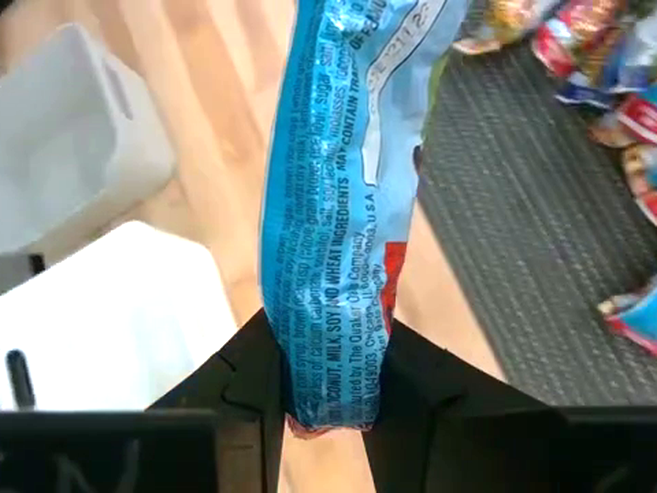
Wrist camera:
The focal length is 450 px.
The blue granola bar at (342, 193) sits 2.9 inches from the camera.
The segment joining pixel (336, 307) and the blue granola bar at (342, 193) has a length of 0.7 inches.
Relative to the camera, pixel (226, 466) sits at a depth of 1.5 inches.
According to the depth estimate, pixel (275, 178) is 3.0 inches from the camera.
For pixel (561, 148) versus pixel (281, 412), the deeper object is pixel (561, 148).
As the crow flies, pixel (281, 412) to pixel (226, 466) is 1.8 inches.
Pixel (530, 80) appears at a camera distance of 12.3 inches.
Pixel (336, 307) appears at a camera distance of 2.9 inches.
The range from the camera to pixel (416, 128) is 3.2 inches.
